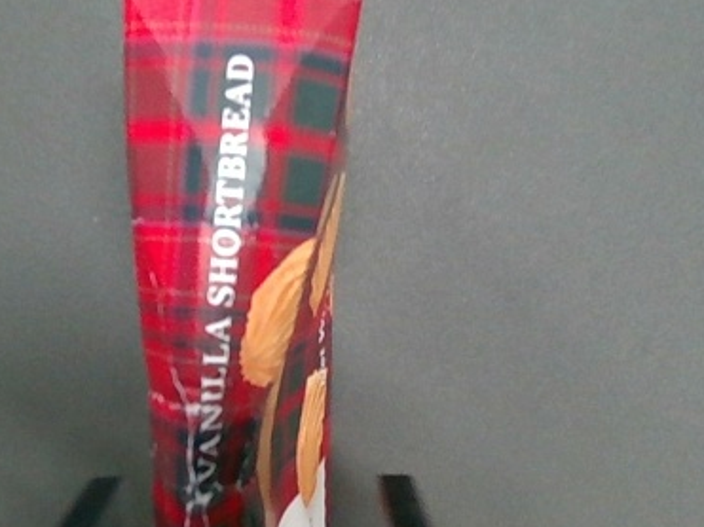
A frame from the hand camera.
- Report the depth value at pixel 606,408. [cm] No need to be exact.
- 25 cm.
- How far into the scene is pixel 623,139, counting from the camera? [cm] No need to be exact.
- 24 cm.
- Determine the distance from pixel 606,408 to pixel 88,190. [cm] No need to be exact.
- 18 cm.
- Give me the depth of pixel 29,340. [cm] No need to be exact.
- 22 cm.
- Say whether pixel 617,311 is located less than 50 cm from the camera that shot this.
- Yep.
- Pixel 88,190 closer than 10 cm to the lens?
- Nope.
